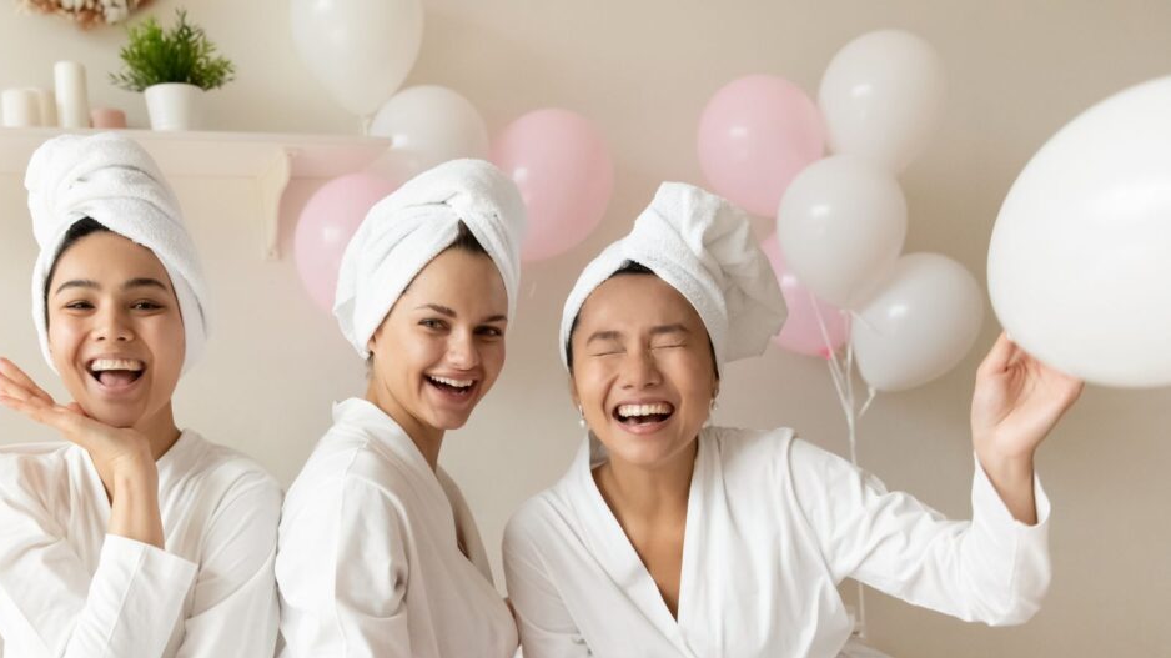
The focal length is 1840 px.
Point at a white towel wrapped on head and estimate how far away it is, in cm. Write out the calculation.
Position in the image: (117, 209)
Endpoints: (44, 142), (206, 338)
Size in pixels = sqrt((206 - 44)**2 + (338 - 142)**2) = 254 px
True size ~ 27.7 cm
Distance from the camera = focal length * true size / size in pixels = 1840 * 27.7 / 254 = 200.7 cm
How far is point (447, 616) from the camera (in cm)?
200.0
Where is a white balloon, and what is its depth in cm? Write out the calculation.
Position in the image: (843, 227)
Endpoints: (837, 306), (847, 155)
Size in pixels = sqrt((847 - 837)**2 + (306 - 155)**2) = 151 px
True size ~ 21.7 cm
Distance from the camera = focal length * true size / size in pixels = 1840 * 21.7 / 151 = 264.4 cm
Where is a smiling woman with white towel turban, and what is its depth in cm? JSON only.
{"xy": [385, 576], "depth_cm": 187.2}
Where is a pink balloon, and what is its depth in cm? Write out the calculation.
Position in the image: (557, 176)
Endpoints: (547, 109), (567, 251)
Size in pixels = sqrt((567 - 547)**2 + (251 - 109)**2) = 143 px
True size ~ 20.7 cm
Distance from the camera = focal length * true size / size in pixels = 1840 * 20.7 / 143 = 266.3 cm
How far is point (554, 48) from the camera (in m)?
2.920
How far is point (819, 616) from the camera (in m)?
2.155
